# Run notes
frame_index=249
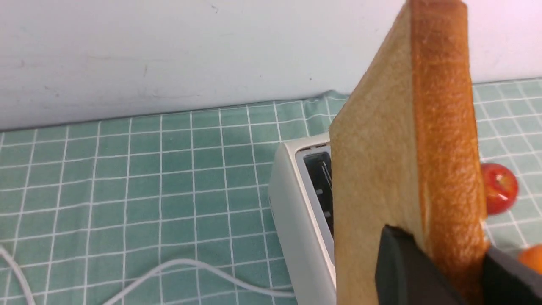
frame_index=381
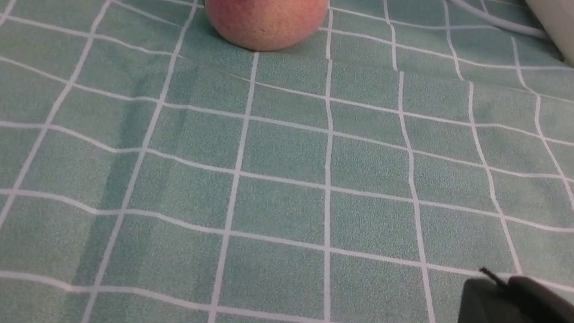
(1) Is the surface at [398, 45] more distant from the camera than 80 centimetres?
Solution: no
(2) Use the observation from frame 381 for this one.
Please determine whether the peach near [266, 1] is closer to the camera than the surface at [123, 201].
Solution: no
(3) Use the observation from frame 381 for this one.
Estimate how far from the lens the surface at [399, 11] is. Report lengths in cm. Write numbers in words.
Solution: forty-three centimetres
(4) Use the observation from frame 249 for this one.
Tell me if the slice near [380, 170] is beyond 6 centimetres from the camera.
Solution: yes
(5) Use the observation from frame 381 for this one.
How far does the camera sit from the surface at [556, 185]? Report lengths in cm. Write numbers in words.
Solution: thirty-two centimetres
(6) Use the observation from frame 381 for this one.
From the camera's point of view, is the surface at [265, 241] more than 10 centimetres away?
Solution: yes
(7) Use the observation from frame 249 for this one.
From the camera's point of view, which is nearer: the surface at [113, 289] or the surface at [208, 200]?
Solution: the surface at [113, 289]
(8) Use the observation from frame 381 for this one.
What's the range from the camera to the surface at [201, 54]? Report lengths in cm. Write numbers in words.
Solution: thirty-three centimetres
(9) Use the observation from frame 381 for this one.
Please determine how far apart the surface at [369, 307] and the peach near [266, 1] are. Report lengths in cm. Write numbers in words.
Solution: eighteen centimetres
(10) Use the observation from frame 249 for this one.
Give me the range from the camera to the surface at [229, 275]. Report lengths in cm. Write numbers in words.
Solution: fifty centimetres
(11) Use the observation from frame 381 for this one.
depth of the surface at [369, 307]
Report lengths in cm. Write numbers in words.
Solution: twenty-three centimetres
